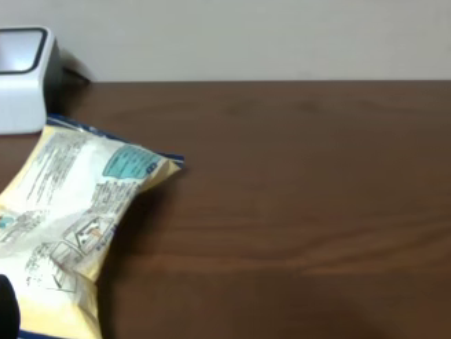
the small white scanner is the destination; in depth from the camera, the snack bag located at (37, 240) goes farther
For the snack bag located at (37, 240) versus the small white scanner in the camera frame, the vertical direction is down.
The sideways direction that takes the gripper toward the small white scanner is left.
